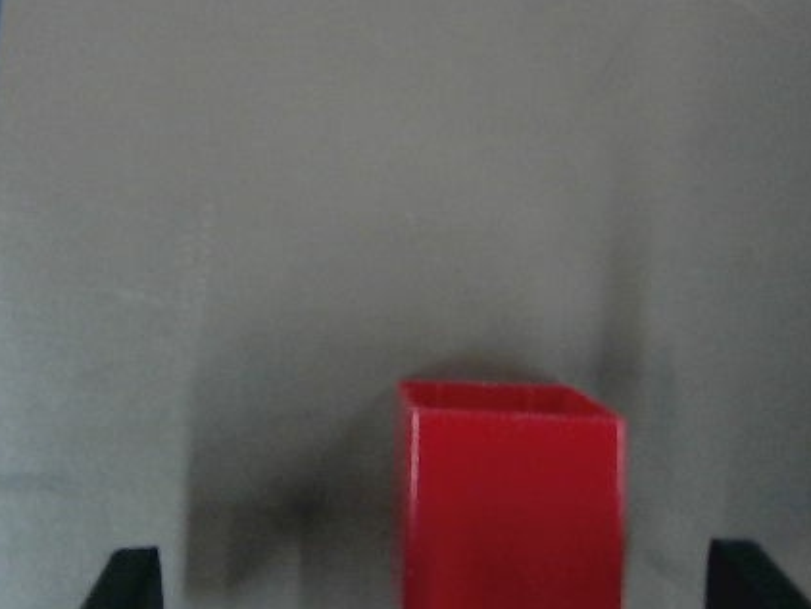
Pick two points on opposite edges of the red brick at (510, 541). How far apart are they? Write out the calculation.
True span ~ 3.2 cm
Endpoints: (402, 541), (623, 541)
Apparent span = 623 - 402 = 221 px
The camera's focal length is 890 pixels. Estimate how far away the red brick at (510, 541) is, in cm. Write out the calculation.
Distance = focal length * true span / apparent span = 890 * 3.2 / 221 = 12.9 cm
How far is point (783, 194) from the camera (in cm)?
16.4
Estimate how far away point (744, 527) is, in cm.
16.2
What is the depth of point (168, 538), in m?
0.158
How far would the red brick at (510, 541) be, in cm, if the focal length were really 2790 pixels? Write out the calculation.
Distance = focal length * true span / apparent span = 2790 * 3.2 / 221 = 40.4 cm
